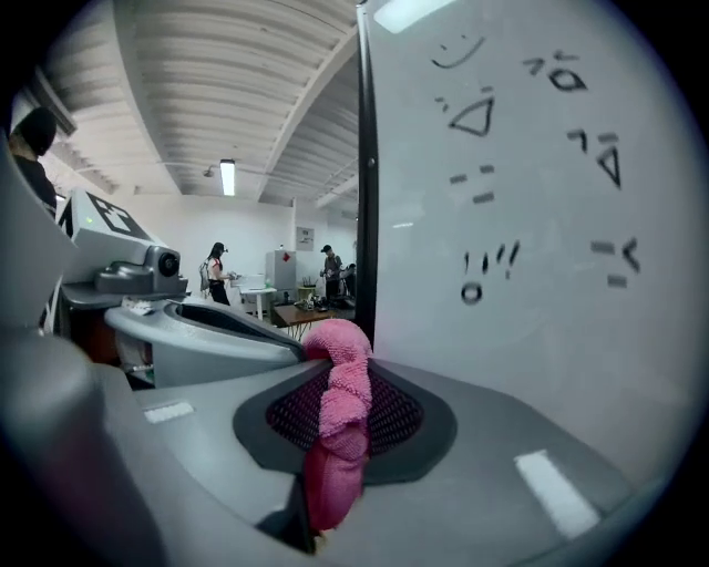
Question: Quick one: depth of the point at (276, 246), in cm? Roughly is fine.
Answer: It's roughly 348 cm from the lens.

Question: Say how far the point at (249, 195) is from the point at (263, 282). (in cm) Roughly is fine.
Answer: About 191 cm.

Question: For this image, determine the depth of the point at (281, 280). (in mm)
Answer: About 3105 mm.

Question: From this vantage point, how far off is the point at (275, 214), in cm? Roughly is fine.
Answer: Close to 344 cm.

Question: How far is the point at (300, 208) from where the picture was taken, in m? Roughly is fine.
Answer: The point at (300, 208) sits about 3.60 m away.

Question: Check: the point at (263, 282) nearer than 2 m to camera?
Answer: no

